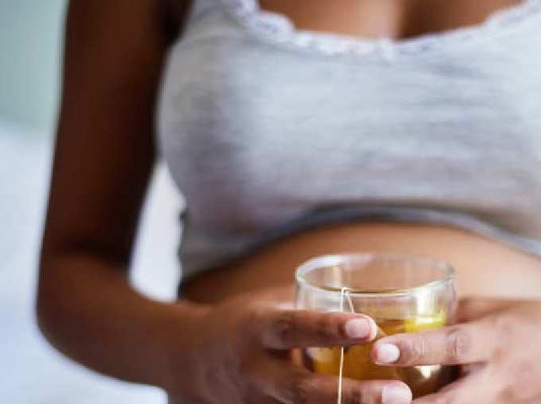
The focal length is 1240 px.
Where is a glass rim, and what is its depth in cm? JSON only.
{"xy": [367, 258], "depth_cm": 71.3}
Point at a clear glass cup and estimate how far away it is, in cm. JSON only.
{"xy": [385, 304], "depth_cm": 62.2}
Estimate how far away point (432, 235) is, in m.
0.829
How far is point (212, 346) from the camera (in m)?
0.727
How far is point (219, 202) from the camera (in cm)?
84.5
